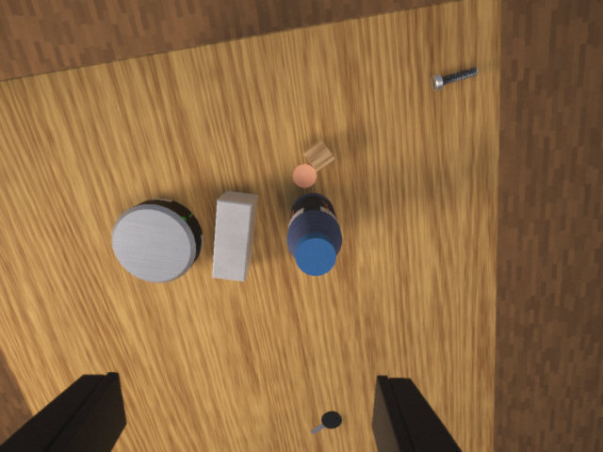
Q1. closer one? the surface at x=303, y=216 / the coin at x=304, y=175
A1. The surface at x=303, y=216

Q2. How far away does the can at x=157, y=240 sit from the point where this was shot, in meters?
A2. 0.338 m

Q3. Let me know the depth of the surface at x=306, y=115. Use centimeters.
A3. 33.5 cm

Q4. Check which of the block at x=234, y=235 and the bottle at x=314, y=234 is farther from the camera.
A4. The block

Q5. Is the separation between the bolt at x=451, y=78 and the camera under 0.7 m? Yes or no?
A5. Yes

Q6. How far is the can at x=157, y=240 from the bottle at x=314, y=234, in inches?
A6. 6.9 in

